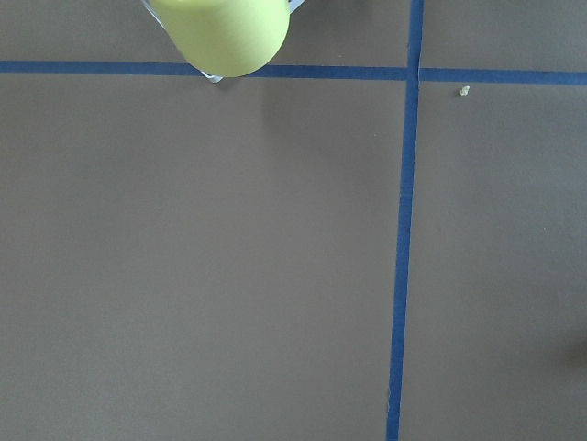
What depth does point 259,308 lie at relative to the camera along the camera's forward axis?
1.136ft

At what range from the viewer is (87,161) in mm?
351

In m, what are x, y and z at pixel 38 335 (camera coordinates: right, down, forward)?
(-0.217, 0.096, 0.362)

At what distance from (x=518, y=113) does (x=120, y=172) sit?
31.6 cm

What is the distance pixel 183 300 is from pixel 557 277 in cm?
29.5

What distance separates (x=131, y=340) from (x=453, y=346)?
0.859 ft

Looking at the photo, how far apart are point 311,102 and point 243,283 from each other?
0.154m

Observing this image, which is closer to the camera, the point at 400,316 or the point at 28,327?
the point at 400,316

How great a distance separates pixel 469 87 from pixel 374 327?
0.199 m

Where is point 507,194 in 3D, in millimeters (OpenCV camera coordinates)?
(164, -22, 327)

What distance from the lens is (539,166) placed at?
324 mm

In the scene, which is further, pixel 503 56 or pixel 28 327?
pixel 28 327

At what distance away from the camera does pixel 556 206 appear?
324mm

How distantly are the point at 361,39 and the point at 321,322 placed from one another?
8.83 inches

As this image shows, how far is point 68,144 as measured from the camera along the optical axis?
35.1cm

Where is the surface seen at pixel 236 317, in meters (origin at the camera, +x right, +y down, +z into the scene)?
(-0.047, 0.077, 0.348)

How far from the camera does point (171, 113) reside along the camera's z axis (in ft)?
1.126

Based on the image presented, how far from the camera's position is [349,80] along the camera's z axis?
1.087 feet

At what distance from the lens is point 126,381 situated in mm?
358

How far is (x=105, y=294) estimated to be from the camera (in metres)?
0.356
